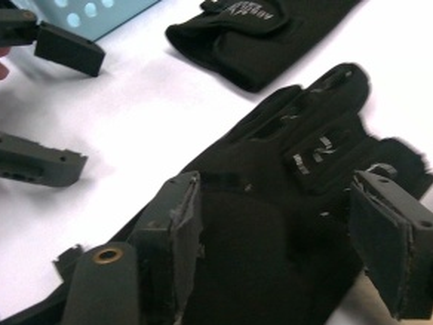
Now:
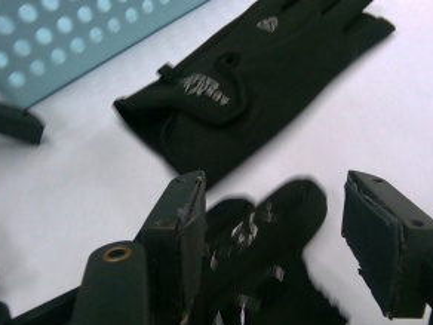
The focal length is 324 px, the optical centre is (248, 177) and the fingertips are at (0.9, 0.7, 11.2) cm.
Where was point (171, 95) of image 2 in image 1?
[219, 18]
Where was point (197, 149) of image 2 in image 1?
[249, 55]
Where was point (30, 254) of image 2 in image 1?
[108, 153]
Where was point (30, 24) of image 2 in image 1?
out of view
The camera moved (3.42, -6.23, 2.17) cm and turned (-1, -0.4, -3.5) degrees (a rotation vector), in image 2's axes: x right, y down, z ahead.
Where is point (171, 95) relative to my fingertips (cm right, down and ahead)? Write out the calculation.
In image 1: (219, 18)
Lens distortion: small
Without the rotation = (219, 18) rotated by (1, 0.4, 3.5) degrees = (231, 10)
Shift in y = 10 - 95 = -85 px
Pixels from centre = 10 - 177 = -167 px
Depth = (focal length * move down - pixels from centre * move ahead) / shift = (324 * (-6.23) - (-167) * 2.17) / (-85) = (-2018.52 - (-362.39)) / (-85) = -1656.13 / (-85) = 19.5 cm
Right of the camera = (x - centre x) * depth / focal length = (171 - 248) * 19.5 / 324 = -4.6 cm
Down from the camera = (y - centre y) * depth / focal length = (95 - 177) * 19.5 / 324 = -4.9 cm
From the fingertips = (right, down, depth) - fingertips = (-4.6, -4.9, 19.5) - (0.9, 0.7, 11.2) = (-5.5, -5.6, 8.3) cm
If I closed now, would that point be between the fingertips? no
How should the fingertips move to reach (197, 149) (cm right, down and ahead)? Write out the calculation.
In image 1: (249, 55)
Lens distortion: small
Without the rotation = (249, 55) rotated by (1, 0.4, 3.5) degrees = (259, 49)
Shift in y = 49 - 149 = -100 px
Pixels from centre = 49 - 177 = -128 px
Depth = (focal length * move down - pixels from centre * move ahead) / shift = (324 * (-6.23) - (-128) * 2.17) / (-100) = (-2018.52 - (-277.76)) / (-100) = -1740.76 / (-100) = 17.4 cm
Right of the camera = (x - centre x) * depth / focal length = (197 - 248) * 17.4 / 324 = -2.7 cm
Down from the camera = (y - centre y) * depth / focal length = (149 - 177) * 17.4 / 324 = -1.5 cm
From the fingertips = (right, down, depth) - fingertips = (-2.7, -1.5, 17.4) - (0.9, 0.7, 11.2) = (-3.6, -2.2, 6.2) cm
If I closed now, would that point be between the fingertips? no
